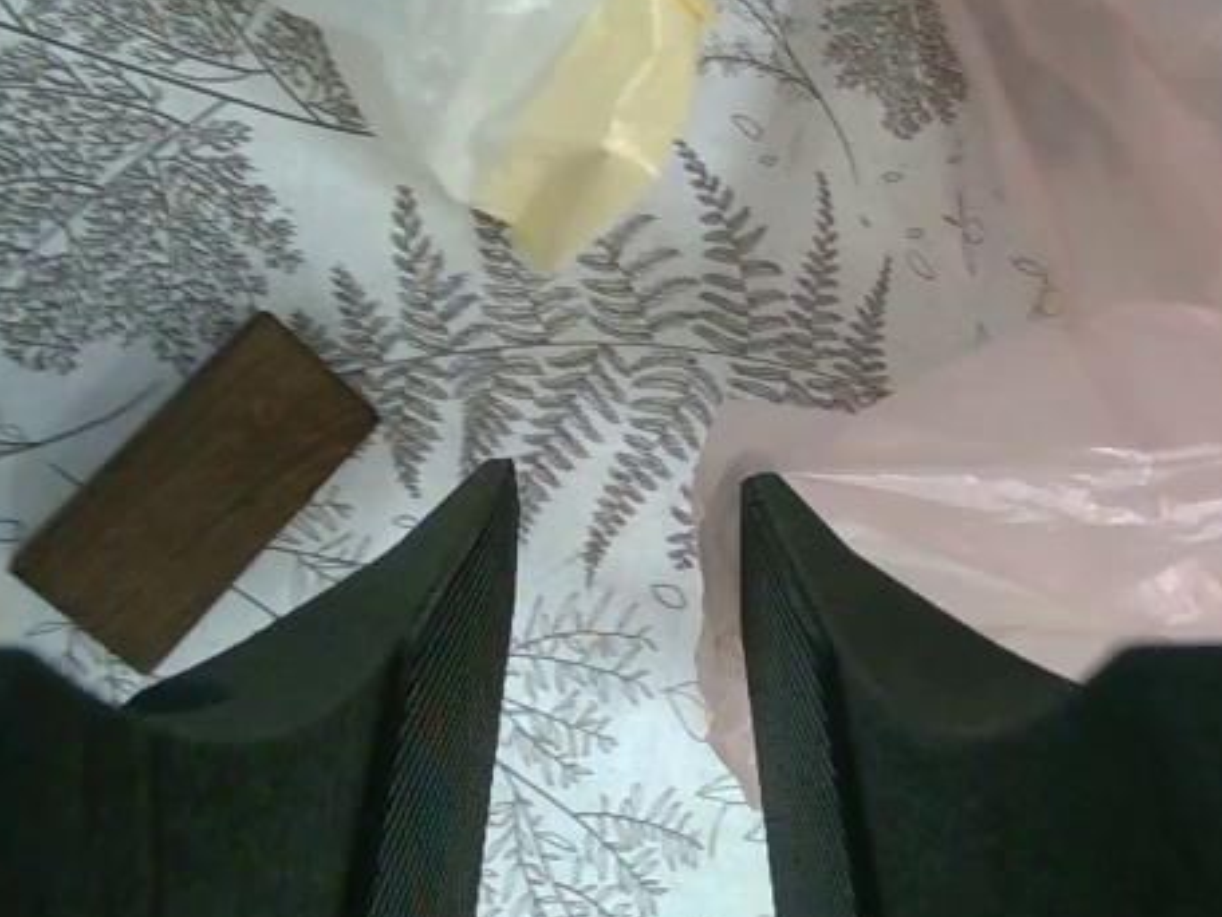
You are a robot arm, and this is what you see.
**Where along the depth axis is the brown wooden block, counting from the camera?**
The depth is 199 mm.

**teleop here, will the brown wooden block fit between the pads at 10 mm open?**
no

**If you stretched a string from the whitish bag at column 590, row 113 straight to the brown wooden block at column 199, row 524, how long would it be?**
roughly 98 mm

**The whitish bag is how far from the camera?**
The depth is 195 mm.

